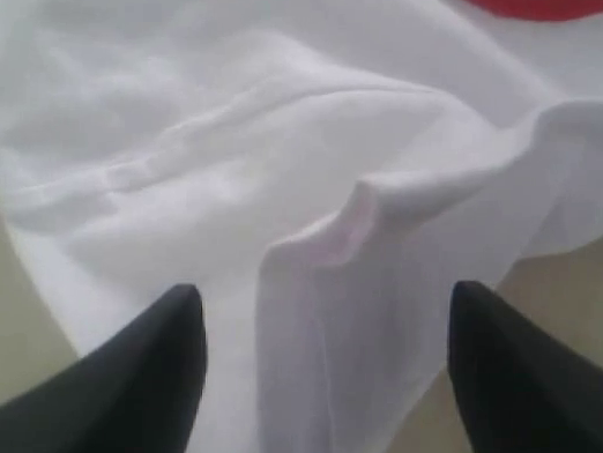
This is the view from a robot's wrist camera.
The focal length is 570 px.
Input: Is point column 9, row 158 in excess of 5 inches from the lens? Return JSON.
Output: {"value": true}
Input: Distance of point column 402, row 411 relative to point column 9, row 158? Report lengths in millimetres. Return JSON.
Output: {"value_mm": 135}
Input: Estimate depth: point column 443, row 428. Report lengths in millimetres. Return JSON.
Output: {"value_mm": 153}
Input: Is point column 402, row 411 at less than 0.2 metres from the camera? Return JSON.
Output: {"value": true}
